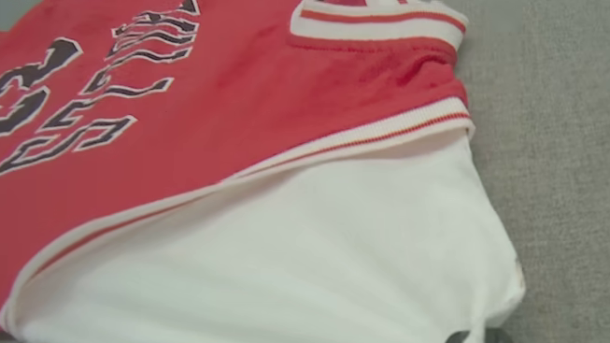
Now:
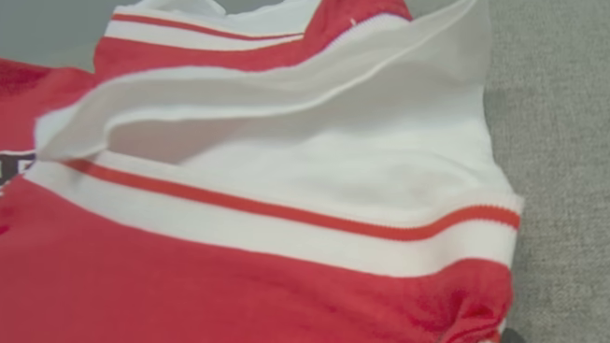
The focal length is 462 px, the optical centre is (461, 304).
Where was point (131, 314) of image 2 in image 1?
[224, 104]
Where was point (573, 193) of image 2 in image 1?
[489, 35]
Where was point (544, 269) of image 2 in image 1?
[468, 69]
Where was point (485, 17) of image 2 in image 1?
out of view
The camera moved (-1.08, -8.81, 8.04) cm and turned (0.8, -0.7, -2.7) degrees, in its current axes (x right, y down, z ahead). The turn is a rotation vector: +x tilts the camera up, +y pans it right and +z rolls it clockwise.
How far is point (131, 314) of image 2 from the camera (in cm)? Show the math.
Match in image 1: (224, 104)
Lens distortion: small
Without the rotation = (224, 104) rotated by (-0.8, 0.7, 2.7) degrees = (242, 102)
Parallax in y = 102 − 314 = -212 px
Pixels from centre = 102 − 304 = -202 px
Depth = (focal length × move down − pixels from centre × move ahead) ÷ parallax = (462 × (-8.81) − (-202) × 8.04) ÷ (-212) = (-4070.22 − (-1624.08)) ÷ (-212) = -2446.14 ÷ (-212) = 11.5 cm
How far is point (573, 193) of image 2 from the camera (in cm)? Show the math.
Match in image 1: (489, 35)
Lens distortion: small
Without the rotation = (489, 35) rotated by (-0.8, 0.7, 2.7) degrees = (507, 45)
Parallax in y = 45 − 193 = -148 px
Pixels from centre = 45 − 304 = -259 px
Depth = (focal length × move down − pixels from centre × move ahead) ÷ parallax = (462 × (-8.81) − (-259) × 8.04) ÷ (-148) = (-4070.22 − (-2082.36)) ÷ (-148) = -1987.86 ÷ (-148) = 13.4 cm
